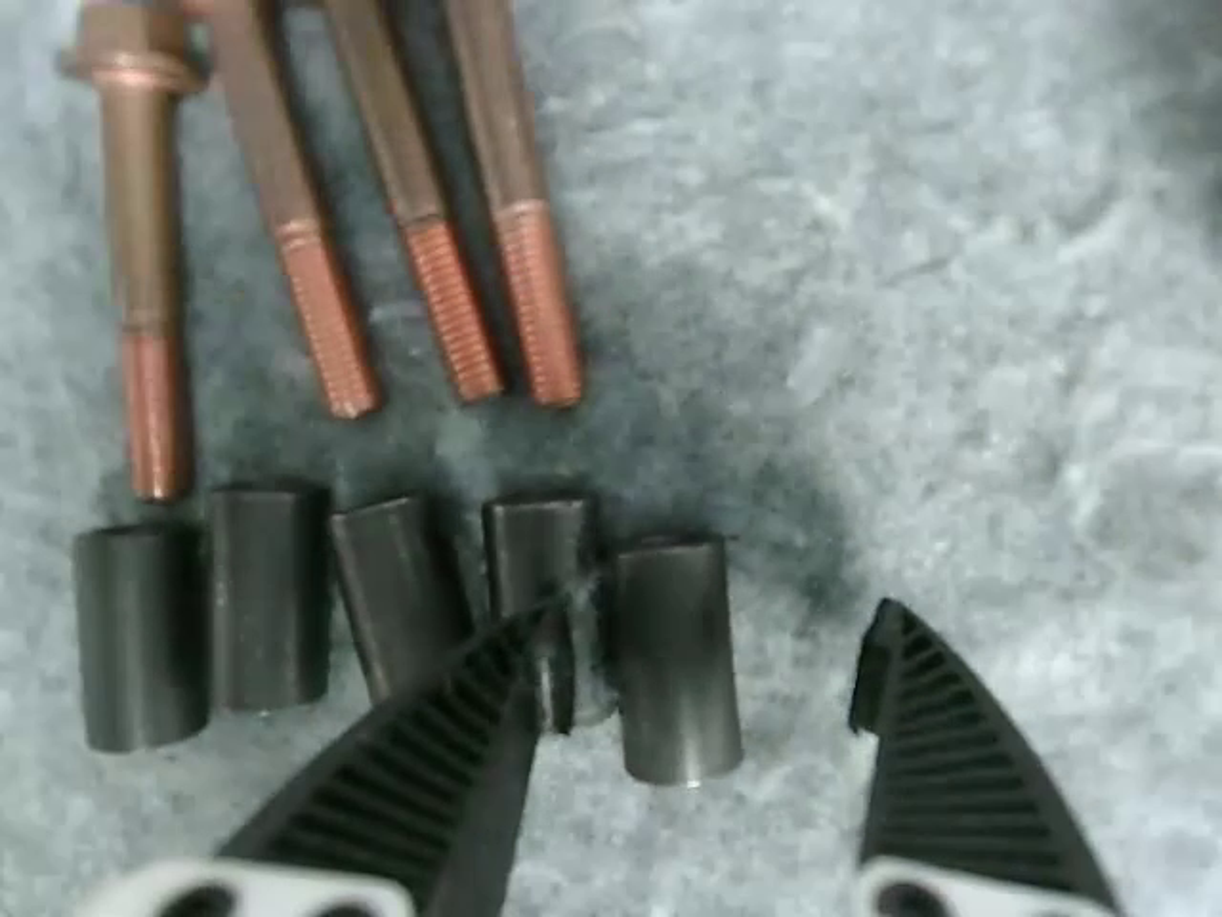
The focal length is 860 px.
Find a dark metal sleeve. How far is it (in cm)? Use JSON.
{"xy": [673, 648], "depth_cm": 12.3}
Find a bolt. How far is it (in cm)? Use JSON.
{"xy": [472, 48], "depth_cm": 12.3}
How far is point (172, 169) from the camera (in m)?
0.138
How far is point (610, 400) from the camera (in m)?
0.134
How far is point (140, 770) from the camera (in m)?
0.154
